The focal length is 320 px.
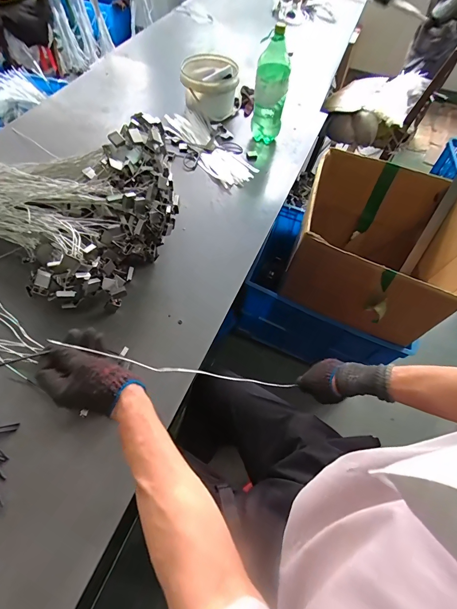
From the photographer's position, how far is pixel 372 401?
0.597 meters

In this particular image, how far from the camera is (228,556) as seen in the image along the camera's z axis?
1.130 feet

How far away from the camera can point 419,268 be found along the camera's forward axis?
1508 mm

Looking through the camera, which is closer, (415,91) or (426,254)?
(426,254)

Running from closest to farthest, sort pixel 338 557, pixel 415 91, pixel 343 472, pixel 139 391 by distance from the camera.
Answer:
pixel 338 557
pixel 343 472
pixel 139 391
pixel 415 91

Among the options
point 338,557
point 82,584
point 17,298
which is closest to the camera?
point 338,557

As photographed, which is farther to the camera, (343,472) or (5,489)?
(5,489)

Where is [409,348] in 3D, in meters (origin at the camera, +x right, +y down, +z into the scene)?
(0.615, 0.149, 1.102)

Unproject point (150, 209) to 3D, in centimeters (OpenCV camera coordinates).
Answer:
(-17.4, -21.3, 71.7)

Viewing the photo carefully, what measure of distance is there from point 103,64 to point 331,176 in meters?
1.227

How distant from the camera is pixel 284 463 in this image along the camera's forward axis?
555 mm

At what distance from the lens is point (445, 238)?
1359 millimetres

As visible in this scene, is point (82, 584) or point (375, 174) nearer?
point (82, 584)

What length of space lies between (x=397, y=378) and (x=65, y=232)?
728 millimetres

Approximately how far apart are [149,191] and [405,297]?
2.445ft

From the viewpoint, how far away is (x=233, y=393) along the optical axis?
715 mm

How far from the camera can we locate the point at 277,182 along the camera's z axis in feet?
3.431

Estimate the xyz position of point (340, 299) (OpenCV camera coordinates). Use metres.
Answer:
(0.361, -0.017, 1.040)

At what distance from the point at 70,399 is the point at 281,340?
3.694 ft

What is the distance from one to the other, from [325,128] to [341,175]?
0.731 m

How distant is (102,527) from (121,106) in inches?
53.68

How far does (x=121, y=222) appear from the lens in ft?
2.270

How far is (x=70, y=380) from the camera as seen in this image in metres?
0.417
